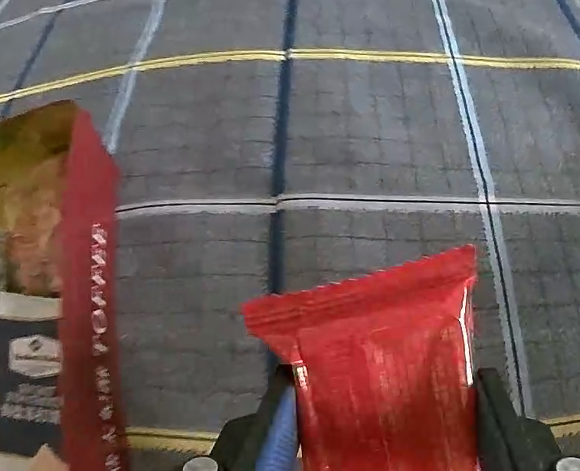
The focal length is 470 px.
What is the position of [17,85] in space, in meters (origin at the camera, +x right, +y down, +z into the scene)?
(-0.216, -0.115, 0.309)

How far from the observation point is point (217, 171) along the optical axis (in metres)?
0.243

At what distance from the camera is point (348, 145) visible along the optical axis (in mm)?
242

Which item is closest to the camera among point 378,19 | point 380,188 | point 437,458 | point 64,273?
point 437,458

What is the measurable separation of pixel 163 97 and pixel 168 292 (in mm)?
128

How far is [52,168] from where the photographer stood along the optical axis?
0.767ft

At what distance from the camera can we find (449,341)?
0.345 ft

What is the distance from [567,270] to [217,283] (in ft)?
0.543

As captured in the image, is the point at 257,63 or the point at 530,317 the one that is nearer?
the point at 530,317

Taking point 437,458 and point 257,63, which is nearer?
point 437,458

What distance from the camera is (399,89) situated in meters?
0.259

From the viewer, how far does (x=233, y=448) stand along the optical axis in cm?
8.6

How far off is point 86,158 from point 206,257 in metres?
0.076

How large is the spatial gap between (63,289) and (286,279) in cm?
9.7

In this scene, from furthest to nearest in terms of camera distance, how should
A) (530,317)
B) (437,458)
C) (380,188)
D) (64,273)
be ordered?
(380,188)
(530,317)
(64,273)
(437,458)

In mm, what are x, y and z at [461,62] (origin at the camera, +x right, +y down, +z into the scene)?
(103, -111, 268)

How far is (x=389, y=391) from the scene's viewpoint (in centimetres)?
10.5

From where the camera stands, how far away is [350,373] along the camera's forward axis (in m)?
0.108

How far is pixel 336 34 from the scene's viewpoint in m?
0.288

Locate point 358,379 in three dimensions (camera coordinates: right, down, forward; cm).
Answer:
(1.6, 3.4, 10.7)

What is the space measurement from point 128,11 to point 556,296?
35.9cm

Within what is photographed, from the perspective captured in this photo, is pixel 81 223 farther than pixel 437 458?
Yes

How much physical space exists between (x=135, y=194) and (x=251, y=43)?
126mm
